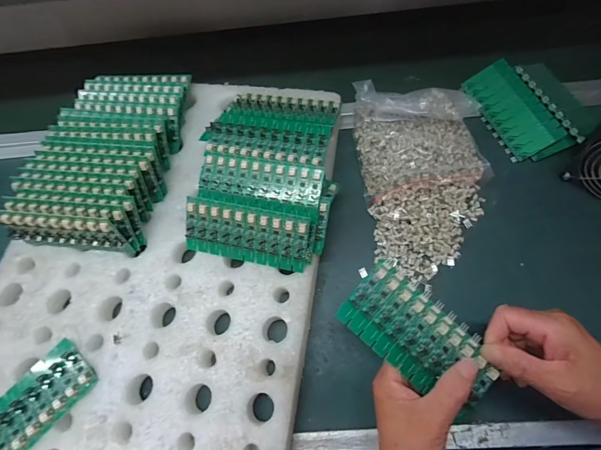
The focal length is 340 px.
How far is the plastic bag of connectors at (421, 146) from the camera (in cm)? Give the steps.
Endpoints: (359, 161), (486, 161)
Actual span ≈ 15.8 cm
Apparent span = 486 − 359 = 127 px
Depth = focal length × actual span / apparent span = 340 × 15.8 / 127 = 42.3 cm
